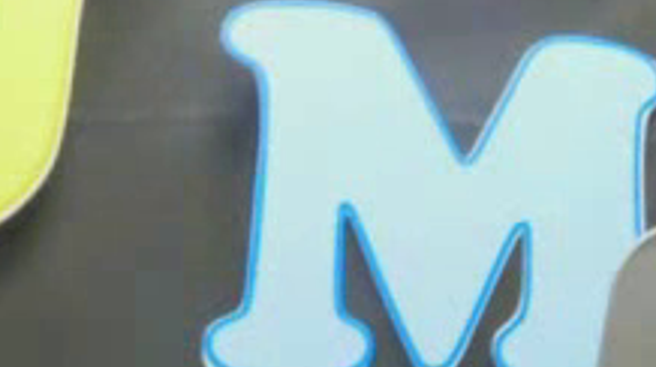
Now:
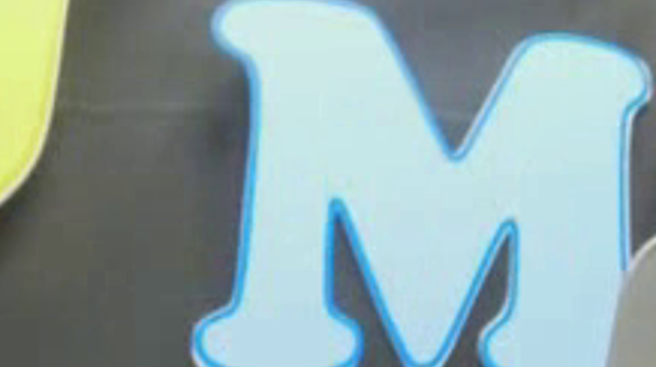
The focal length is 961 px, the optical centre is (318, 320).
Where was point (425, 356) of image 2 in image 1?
[437, 359]
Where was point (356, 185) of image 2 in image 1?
[367, 189]
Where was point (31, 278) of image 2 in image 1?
[46, 284]
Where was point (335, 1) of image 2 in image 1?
[344, 7]
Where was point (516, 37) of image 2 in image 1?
[527, 40]
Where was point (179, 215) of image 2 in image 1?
[191, 220]
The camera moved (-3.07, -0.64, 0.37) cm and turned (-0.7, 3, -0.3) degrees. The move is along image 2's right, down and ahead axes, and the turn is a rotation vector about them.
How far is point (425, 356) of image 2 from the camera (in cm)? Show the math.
In image 1: (437, 359)
Lens distortion: small
With the camera's turn undone = (437, 359) rotated by (0.7, -3, 0.3) degrees = (386, 348)
Disparity in x = 386 - 425 = -39 px
Pixels from centre = 386 - 318 = 68 px
Depth = (focal length · move right - pixels from centre · move ahead) / disparity = (961 · (-3.07) - 68 · 0.37) / (-39) = (-2950.27 - 25.16) / (-39) = -2975.43 / (-39) = 76.3 cm
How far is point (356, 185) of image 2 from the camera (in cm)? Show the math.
In image 1: (367, 189)
Lens distortion: too large to triangulate
Estimated depth ≈ 77.1 cm
